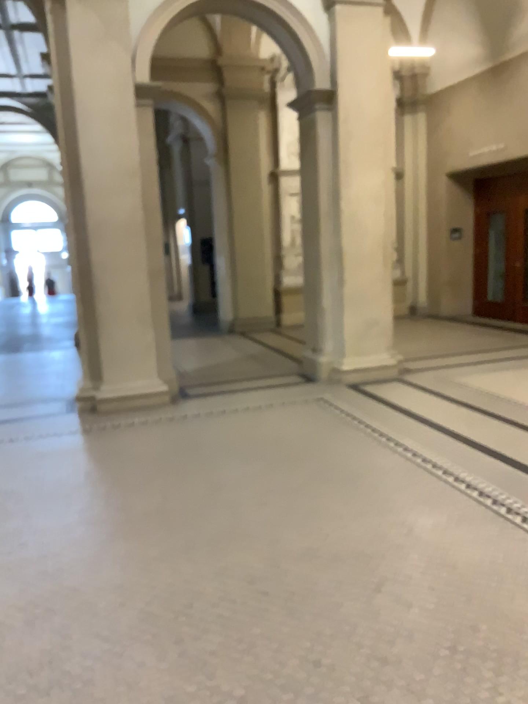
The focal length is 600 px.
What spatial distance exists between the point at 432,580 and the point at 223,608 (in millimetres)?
966

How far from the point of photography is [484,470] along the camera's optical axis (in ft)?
13.0

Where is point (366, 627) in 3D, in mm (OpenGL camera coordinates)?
(421, -1157, -2441)

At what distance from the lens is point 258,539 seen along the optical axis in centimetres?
322

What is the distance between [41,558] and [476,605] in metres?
2.14

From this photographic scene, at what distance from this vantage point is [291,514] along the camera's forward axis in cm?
349

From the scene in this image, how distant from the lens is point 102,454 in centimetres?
464

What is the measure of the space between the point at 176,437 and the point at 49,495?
4.14ft

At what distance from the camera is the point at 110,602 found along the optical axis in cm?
269

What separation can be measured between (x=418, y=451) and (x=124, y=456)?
2213mm

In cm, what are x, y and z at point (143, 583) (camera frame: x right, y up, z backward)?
(-57, -113, -283)

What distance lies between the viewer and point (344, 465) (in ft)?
13.8

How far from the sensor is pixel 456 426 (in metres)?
4.86

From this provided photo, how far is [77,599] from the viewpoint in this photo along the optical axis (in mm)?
2719

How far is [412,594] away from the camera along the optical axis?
8.70 ft

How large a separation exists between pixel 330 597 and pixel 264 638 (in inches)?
15.5

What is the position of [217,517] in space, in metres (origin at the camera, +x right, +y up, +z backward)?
(-0.27, -1.01, -3.50)
